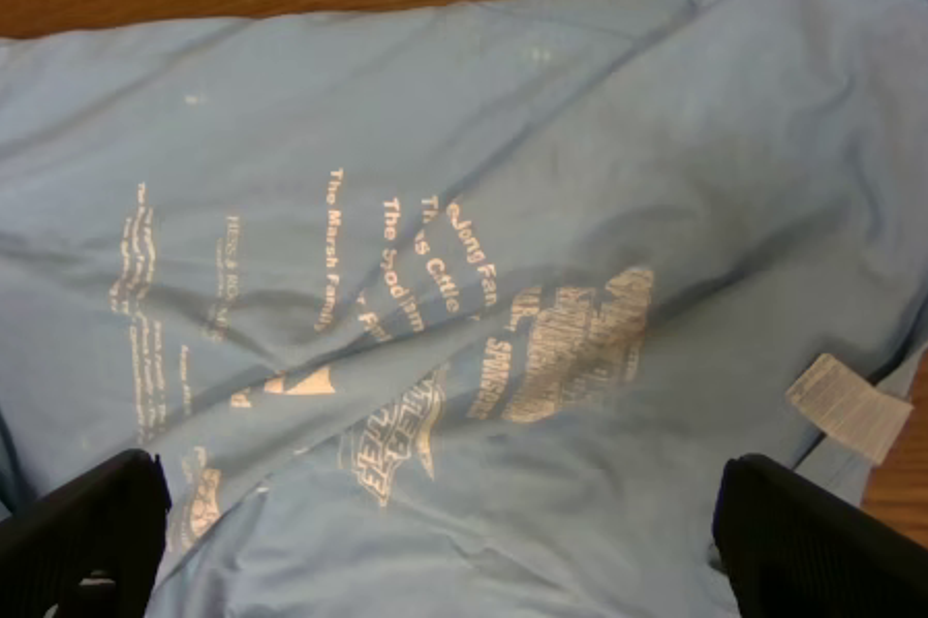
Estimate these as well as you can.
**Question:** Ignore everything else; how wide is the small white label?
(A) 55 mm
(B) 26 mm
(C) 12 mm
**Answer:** (B) 26 mm

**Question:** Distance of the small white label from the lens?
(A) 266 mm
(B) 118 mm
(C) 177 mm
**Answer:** (A) 266 mm

